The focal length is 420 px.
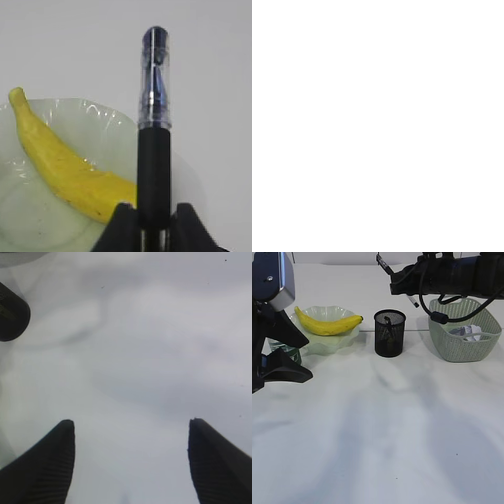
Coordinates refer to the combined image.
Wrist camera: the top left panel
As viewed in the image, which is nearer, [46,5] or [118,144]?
[118,144]

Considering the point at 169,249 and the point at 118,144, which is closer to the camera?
the point at 169,249

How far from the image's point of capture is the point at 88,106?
1.503ft

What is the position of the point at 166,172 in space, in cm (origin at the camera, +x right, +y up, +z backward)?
(1.0, -1.2, -10.9)

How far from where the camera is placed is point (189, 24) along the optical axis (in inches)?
28.71

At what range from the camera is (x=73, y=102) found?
0.463m

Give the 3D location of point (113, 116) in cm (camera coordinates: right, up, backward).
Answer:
(-1.3, 1.0, -44.5)

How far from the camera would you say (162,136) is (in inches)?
4.38

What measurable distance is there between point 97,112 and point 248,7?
0.467m

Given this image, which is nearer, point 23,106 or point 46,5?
point 23,106

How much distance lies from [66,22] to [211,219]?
467 mm

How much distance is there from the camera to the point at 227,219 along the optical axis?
399 mm

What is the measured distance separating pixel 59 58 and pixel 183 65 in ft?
0.610

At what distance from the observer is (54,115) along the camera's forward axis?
0.461 meters

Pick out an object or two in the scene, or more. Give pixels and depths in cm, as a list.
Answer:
- banana (64,166): 40.9 cm
- pen (155,117): 11.4 cm

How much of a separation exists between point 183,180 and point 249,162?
80 millimetres

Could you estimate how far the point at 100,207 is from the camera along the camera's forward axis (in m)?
0.349

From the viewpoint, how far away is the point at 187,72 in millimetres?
608
